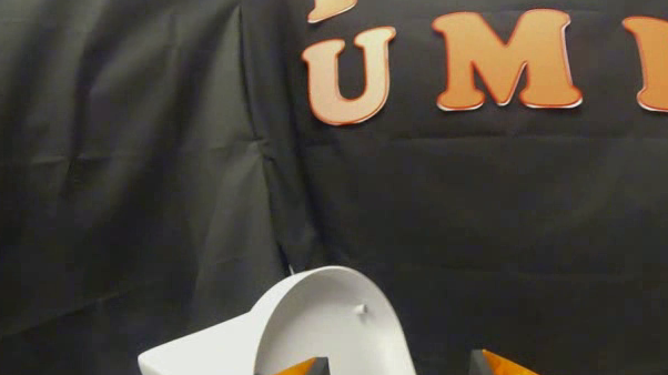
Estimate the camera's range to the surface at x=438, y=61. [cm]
Its depth is about 100.2 centimeters.
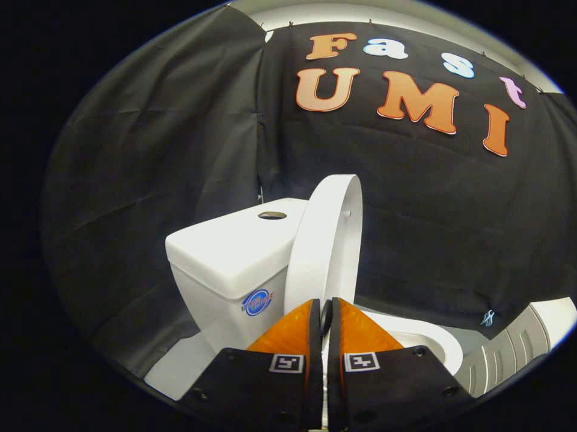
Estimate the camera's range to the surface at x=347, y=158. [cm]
Its depth is about 91.6 centimeters.
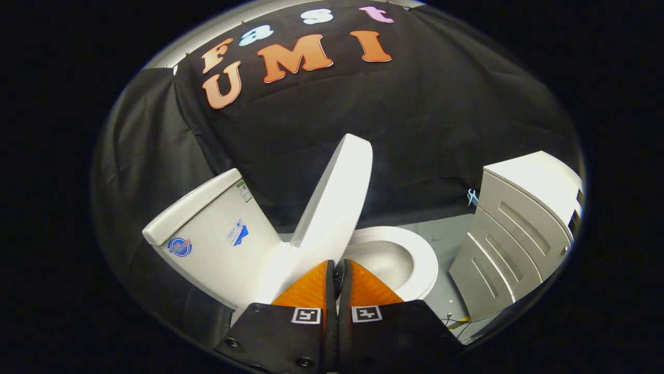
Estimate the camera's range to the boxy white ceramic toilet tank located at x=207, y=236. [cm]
Its depth is about 28.6 centimeters.
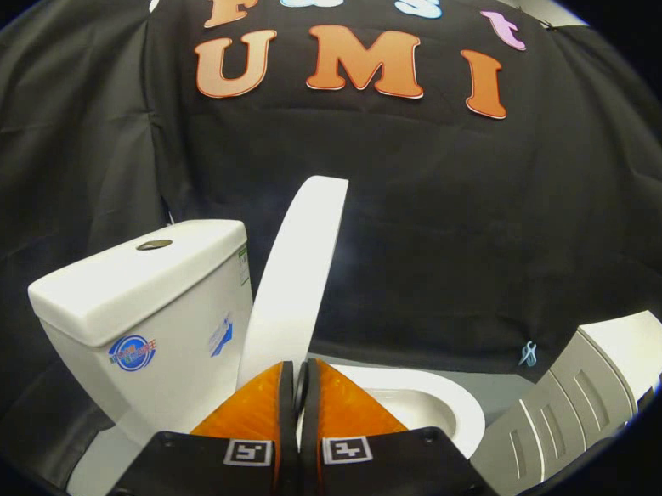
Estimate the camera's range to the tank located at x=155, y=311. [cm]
Its depth is about 22.7 centimeters.
